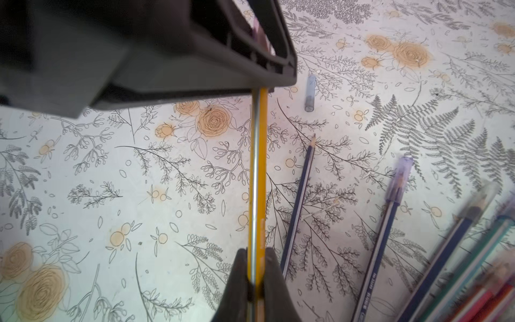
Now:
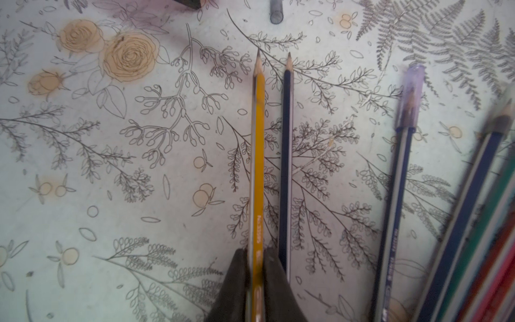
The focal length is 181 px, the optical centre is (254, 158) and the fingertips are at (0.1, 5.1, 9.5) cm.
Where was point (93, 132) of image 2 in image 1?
[185, 165]
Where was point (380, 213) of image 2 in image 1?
[366, 260]
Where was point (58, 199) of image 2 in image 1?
[161, 202]
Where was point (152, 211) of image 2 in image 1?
[212, 221]
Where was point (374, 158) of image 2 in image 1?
[366, 218]
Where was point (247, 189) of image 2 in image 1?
[274, 220]
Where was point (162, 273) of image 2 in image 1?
[213, 263]
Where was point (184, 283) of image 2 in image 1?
[225, 273]
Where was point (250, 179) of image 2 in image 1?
[276, 214]
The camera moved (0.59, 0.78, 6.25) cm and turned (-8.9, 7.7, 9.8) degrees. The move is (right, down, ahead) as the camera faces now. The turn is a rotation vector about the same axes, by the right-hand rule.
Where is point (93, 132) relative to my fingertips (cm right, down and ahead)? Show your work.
In image 1: (185, 165)
Lens distortion: small
With the camera's turn undone = (185, 165) rotated by (8.9, -7.7, -9.8) degrees = (155, 151)
Parallax in x = 155 - 93 = 62 px
Pixels from centre = 155 - 254 = -99 px
Depth = (focal length * move right - pixels from centre * move ahead) / parallax = (181 * 0.59 - (-99) * 6.25) / 62 = (106.79 - (-618.75)) / 62 = 725.54 / 62 = 11.7 cm
Right of the camera ≈ -10.5 cm
Down from the camera ≈ -1.5 cm
Offset = (right, down, depth) - fingertips = (-10.5, -1.5, 11.7) - (0.1, 5.1, 9.5) = (-10.6, -6.6, 2.2) cm
Between the fingers? no
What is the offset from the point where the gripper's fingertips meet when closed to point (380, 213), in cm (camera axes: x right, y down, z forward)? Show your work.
In image 1: (366, 260)
Lens distortion: small
With the camera's turn undone = (366, 260) rotated by (8.9, -7.7, -9.8) degrees = (340, 205)
Parallax in x = 340 - 380 = -40 px
Pixels from centre = 340 - 254 = 86 px
Depth = (focal length * move right - pixels from centre * move ahead) / parallax = (181 * 0.59 - 86 * 6.25) / (-40) = (106.79 - 537.5) / (-40) = -430.71 / (-40) = 10.8 cm
Right of the camera ≈ 7.6 cm
Down from the camera ≈ 3.1 cm
Offset = (right, down, depth) - fingertips = (7.6, 3.1, 10.8) - (0.1, 5.1, 9.5) = (7.5, -2.0, 1.3) cm
Between the fingers? no
